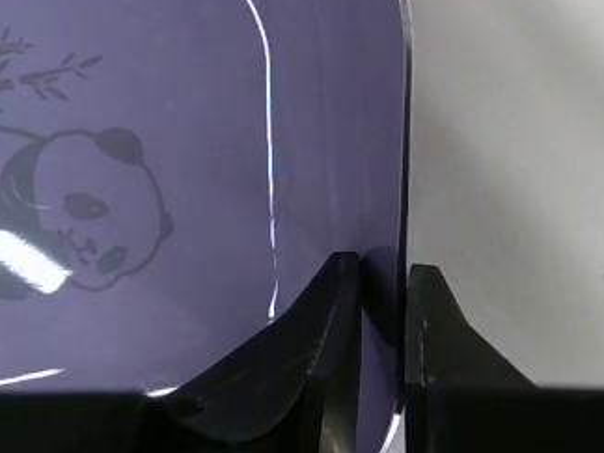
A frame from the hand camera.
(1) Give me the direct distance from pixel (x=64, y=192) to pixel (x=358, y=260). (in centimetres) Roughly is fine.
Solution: 6 cm.
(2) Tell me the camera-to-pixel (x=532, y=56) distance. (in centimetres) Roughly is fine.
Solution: 15 cm.
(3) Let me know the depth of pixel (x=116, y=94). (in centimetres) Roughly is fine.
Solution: 15 cm.
